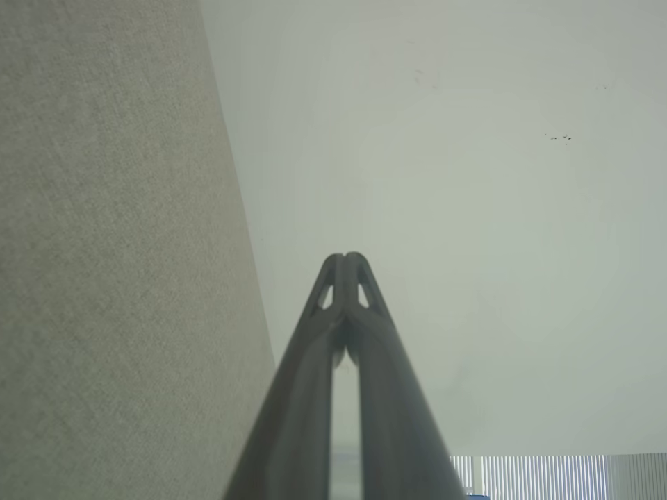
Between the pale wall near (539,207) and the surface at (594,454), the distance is 796 mm.
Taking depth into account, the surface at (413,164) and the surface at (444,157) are 53 mm apart.
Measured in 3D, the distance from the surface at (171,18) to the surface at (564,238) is 681 mm.
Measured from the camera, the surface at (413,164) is 582 mm away.
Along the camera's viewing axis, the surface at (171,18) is 240 mm out.
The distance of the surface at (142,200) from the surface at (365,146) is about 422 mm.
